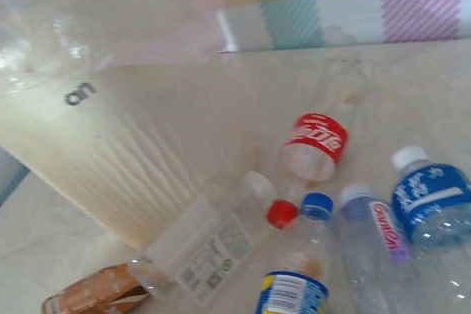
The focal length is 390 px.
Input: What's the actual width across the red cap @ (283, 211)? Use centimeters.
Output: Around 2.6 cm.
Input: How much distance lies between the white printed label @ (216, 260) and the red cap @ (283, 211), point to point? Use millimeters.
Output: Around 82 mm.
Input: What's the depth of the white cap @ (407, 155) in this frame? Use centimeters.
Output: Around 36.3 cm.
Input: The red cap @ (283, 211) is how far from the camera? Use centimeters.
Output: Around 39.0 cm.
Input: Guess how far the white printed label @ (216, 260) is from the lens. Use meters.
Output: Around 0.385 m.
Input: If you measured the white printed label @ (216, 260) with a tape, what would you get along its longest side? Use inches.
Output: Around 3.2 in.
